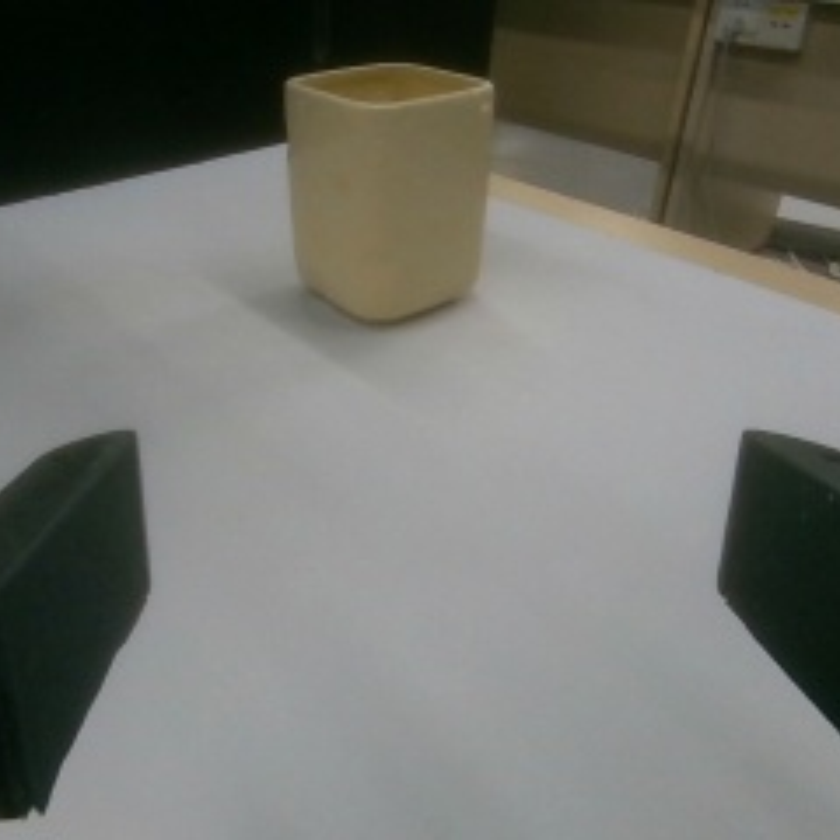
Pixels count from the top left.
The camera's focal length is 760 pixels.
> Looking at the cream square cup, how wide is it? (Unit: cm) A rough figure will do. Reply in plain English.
Somewhere near 10cm.
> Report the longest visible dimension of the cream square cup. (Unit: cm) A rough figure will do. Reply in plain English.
Probably 14cm.
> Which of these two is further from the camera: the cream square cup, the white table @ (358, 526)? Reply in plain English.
The cream square cup, by depth.
